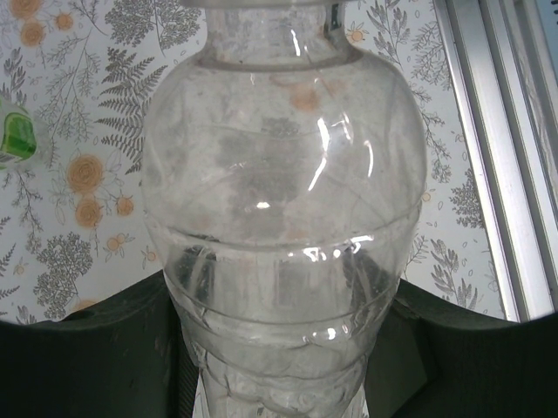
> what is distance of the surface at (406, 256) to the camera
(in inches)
11.9 in.
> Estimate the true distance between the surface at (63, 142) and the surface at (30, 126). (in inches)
1.3 in.
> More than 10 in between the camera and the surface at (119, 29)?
Yes.
